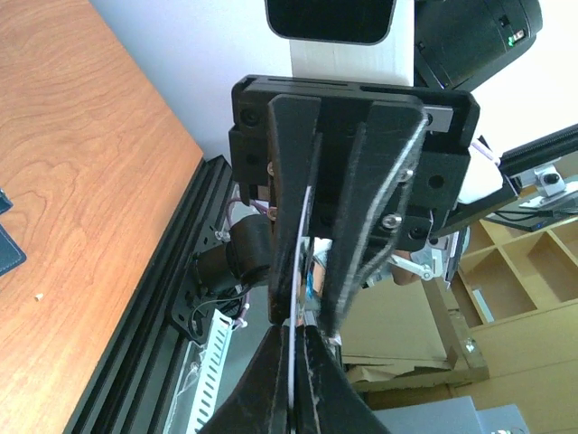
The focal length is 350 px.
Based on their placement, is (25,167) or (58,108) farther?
(58,108)

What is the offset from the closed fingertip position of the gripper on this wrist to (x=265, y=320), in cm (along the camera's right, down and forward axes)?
(-3.8, 15.2, 55.1)

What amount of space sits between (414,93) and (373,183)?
59mm

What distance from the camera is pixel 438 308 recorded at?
3.376 metres

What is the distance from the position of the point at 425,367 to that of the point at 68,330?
123.56 inches

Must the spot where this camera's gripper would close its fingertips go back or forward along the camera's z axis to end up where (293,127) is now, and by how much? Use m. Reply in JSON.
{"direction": "forward", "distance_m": 0.024}

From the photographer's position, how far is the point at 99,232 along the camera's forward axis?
38.9 cm

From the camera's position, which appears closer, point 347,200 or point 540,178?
point 347,200

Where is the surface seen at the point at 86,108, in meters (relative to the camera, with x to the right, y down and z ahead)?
(-0.254, -0.138, 0.444)

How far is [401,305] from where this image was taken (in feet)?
10.949

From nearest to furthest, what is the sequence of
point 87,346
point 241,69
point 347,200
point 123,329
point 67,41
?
point 347,200 → point 87,346 → point 123,329 → point 67,41 → point 241,69

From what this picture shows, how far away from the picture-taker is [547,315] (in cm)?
300.5

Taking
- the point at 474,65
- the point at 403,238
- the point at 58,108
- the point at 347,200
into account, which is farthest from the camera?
the point at 58,108

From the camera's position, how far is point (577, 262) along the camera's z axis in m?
3.343

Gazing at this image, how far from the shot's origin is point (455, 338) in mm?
3024

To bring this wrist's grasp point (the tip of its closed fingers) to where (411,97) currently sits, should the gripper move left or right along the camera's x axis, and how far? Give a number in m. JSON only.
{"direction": "right", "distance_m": 0.047}

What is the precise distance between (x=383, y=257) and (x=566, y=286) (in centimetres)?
412.7

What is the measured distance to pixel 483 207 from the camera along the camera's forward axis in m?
0.419

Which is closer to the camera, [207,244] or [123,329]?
[123,329]

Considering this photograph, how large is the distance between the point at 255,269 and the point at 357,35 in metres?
0.342

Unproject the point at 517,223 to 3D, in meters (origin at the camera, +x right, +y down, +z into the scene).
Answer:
(0.386, 0.009, 0.586)

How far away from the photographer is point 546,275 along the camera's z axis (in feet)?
11.450

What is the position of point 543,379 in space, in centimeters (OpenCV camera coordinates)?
(191.0, 119.6, 259.8)

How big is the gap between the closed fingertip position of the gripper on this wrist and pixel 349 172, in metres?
0.054

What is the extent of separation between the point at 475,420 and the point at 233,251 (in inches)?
101.37

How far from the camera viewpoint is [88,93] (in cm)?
45.9

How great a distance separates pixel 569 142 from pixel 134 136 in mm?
790
